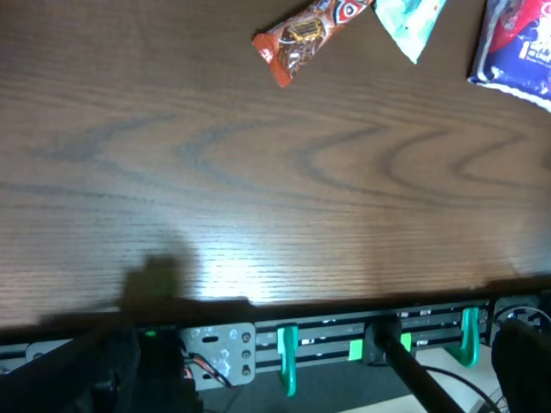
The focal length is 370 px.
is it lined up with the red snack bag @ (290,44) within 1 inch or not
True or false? False
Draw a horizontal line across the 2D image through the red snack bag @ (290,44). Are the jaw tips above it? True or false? False
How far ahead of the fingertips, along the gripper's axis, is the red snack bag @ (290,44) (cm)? 31.1 centimeters
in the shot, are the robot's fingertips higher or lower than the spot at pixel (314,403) Higher
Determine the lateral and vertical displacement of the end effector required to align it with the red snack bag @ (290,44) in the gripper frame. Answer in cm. Left: 2.3 centimeters; up: 5.6 centimeters
